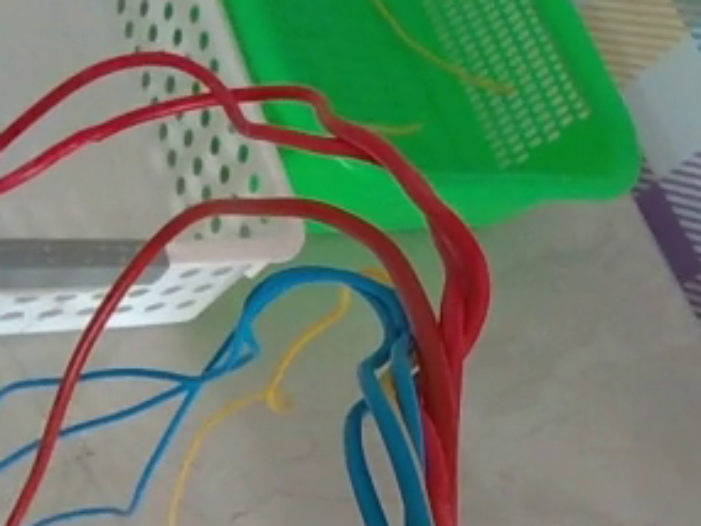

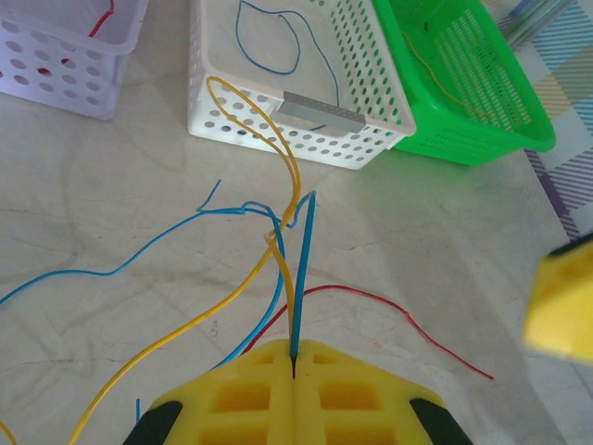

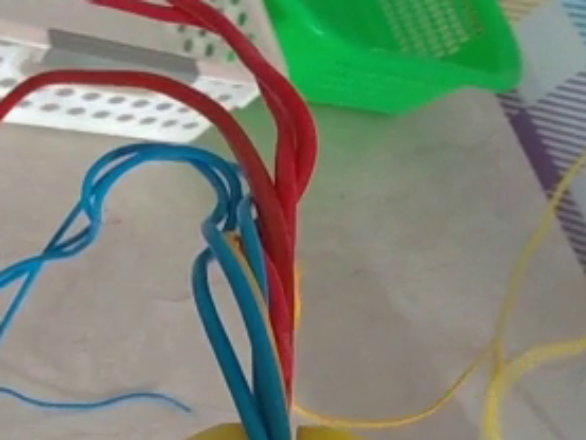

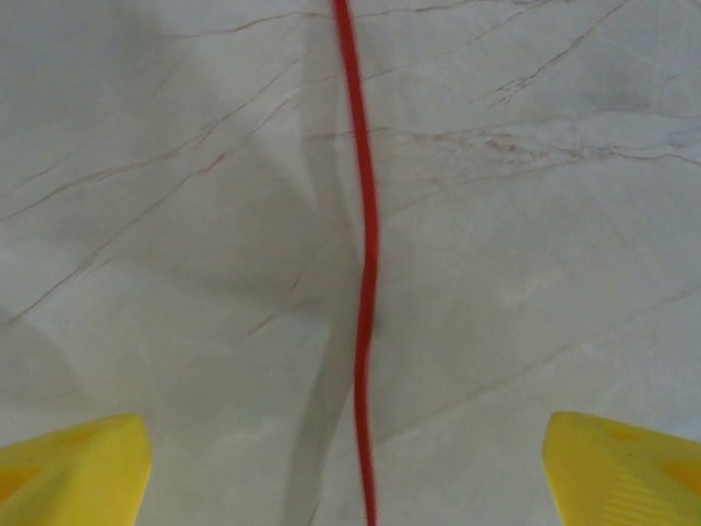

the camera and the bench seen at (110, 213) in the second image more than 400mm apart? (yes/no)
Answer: no
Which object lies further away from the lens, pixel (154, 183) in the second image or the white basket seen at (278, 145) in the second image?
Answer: the white basket seen at (278, 145) in the second image
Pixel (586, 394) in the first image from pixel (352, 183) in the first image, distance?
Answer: around 243mm
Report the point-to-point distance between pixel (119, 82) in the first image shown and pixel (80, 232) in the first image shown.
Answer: around 89mm
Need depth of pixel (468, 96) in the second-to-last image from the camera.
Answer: around 779mm
